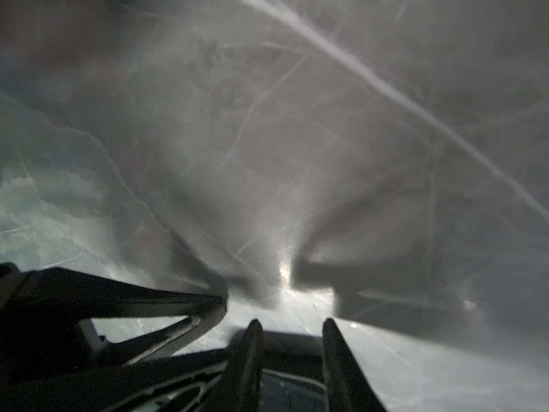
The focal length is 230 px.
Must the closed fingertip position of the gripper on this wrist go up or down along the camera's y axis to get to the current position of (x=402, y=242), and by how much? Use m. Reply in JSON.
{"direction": "up", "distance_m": 0.035}

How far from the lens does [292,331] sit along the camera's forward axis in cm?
11.6

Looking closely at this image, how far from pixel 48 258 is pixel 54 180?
0.080 meters

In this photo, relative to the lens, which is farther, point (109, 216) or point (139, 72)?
point (109, 216)

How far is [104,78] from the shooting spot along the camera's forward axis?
12.2 centimetres

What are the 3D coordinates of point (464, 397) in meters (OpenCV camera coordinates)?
(0.075, 0.071, 0.088)

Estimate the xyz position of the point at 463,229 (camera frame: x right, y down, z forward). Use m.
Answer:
(0.062, 0.007, 0.072)

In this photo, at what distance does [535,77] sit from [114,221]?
0.202m

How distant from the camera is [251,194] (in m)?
0.104

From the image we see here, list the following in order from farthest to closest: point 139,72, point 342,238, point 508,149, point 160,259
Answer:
point 160,259, point 139,72, point 342,238, point 508,149

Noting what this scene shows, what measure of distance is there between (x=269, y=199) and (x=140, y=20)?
9.3 centimetres

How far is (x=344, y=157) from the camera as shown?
0.082 m

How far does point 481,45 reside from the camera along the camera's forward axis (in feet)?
0.189

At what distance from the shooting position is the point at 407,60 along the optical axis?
0.216 ft

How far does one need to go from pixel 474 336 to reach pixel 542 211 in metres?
0.047

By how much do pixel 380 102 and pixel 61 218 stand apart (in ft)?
0.735

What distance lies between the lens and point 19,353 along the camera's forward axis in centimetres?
9.8

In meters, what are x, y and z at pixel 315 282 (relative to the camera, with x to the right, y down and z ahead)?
(0.019, 0.031, 0.102)

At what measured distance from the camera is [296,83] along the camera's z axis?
82mm

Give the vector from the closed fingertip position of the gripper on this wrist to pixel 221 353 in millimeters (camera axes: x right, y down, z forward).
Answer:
(-28, 12, 8)

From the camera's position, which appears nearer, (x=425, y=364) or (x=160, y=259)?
(x=425, y=364)

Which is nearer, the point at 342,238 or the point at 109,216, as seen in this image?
the point at 342,238

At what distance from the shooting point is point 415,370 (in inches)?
3.69

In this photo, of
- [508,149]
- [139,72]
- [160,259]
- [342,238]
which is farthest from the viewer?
[160,259]

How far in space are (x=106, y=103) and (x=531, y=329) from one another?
0.667 ft

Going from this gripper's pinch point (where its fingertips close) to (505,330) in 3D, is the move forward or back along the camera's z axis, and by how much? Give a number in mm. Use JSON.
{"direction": "back", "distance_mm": 21}

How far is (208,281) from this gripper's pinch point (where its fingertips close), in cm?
5.6
